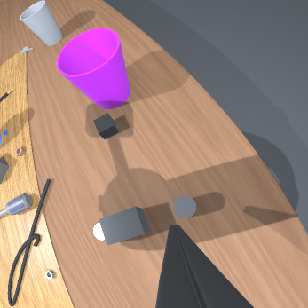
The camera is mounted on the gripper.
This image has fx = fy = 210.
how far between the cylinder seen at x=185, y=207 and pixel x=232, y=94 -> About 42.5 inches apart.
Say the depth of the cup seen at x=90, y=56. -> Maybe 11.4 inches.
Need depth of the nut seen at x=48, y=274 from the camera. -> Estimated at 9.9 inches.
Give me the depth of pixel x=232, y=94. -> It's 44.2 inches away.
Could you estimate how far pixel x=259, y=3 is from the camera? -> Pixel x=259, y=3 sits about 54.1 inches away.
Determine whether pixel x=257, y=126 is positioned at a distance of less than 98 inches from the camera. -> yes
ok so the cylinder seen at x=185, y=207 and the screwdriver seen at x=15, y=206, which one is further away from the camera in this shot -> The screwdriver, it's more distant.
